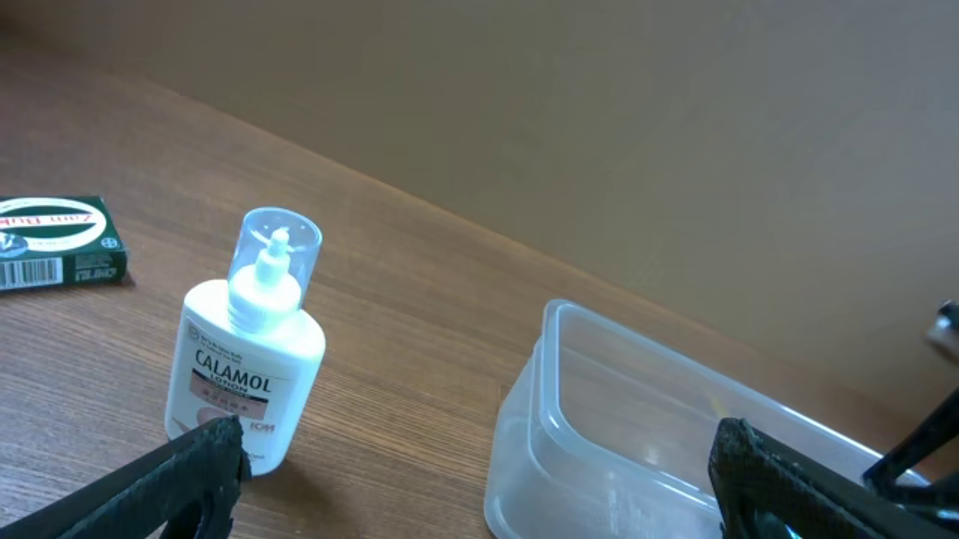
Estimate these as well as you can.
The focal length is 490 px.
**Question:** Please report the distance between the lens and the small green box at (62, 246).
A: 7 cm
B: 55 cm
C: 14 cm
D: 28 cm
**Answer:** D: 28 cm

**Question:** L/R offset to the small green box from the tips?
A: 24 cm to the right
B: 24 cm to the left
**Answer:** B: 24 cm to the left

**Question:** What's the approach-axis offset to the small white Calamol bottle from the fingertips?
A: 16 cm
B: 5 cm
C: 9 cm
**Answer:** C: 9 cm

